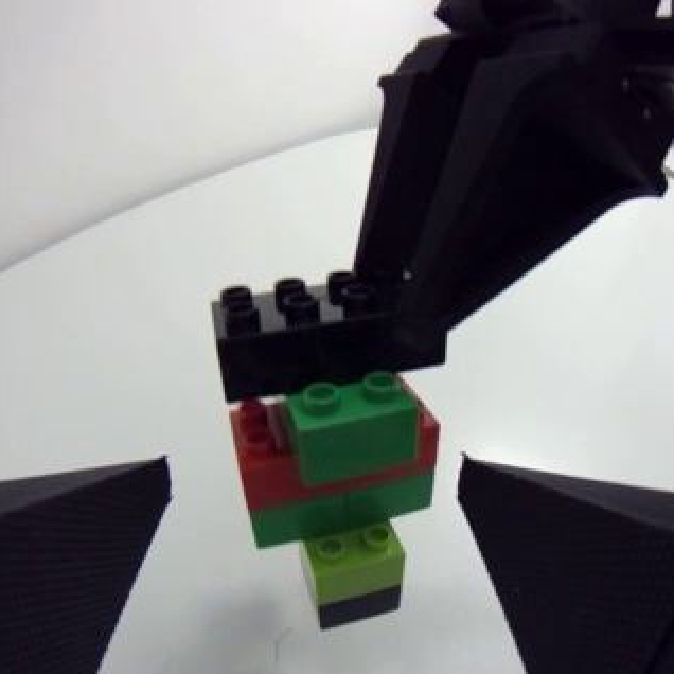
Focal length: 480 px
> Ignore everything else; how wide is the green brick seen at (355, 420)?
approximately 0.023 meters
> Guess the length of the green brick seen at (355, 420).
approximately 0.033 meters
